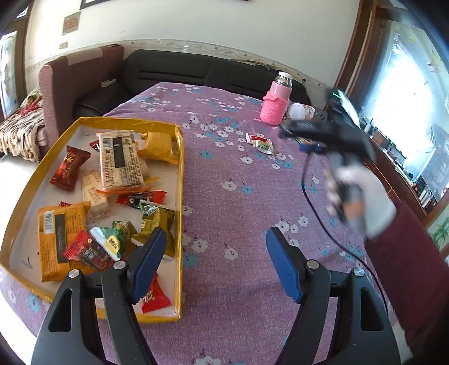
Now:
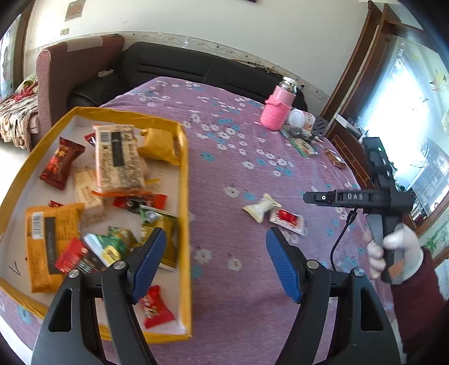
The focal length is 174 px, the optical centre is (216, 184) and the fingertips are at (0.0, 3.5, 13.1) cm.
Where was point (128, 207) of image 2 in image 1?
[130, 204]
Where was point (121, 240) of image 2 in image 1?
[121, 230]
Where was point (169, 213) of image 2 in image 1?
[167, 207]
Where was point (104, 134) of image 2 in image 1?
[107, 139]
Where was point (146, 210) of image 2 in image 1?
[146, 205]
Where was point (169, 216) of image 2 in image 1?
[167, 209]
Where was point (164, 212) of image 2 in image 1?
[162, 206]
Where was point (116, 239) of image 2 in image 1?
[117, 229]
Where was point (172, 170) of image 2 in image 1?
[171, 168]
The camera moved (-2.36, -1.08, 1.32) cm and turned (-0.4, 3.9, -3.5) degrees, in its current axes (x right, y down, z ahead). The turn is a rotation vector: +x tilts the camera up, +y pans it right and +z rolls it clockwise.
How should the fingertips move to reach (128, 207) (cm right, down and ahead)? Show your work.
In image 1: (130, 204)
Lens distortion: large, but it mostly cancels out here
Without the rotation = (130, 204) rotated by (0.4, -3.9, 3.5) degrees = (114, 198)
Shift in x = 114 - 128 = -14 px
Pixels from centre = 114 - 216 = -102 px
Depth = (focal length * move right - pixels from centre * move ahead) / shift = (174 * (-2.36) - (-102) * 1.32) / (-14) = (-410.64 - (-134.64)) / (-14) = -276 / (-14) = 19.7 cm
Right of the camera: about -11.0 cm
Down from the camera: about 3.0 cm
From the fingertips = (right, down, depth) - fingertips = (-11.0, 3.0, 19.7) - (0.0, 3.5, 13.1) = (-11.0, -0.5, 6.6) cm
Between the fingers? no
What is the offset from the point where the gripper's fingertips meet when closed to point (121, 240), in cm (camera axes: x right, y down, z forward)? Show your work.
In image 1: (121, 230)
Lens distortion: too large to triangulate
Estimated depth: about 13.3 cm
Right of the camera: about -8.5 cm
Down from the camera: about 5.1 cm
From the fingertips = (right, down, depth) - fingertips = (-8.5, 5.1, 13.3) - (0.0, 3.5, 13.1) = (-8.5, 1.6, 0.2) cm
Between the fingers? no
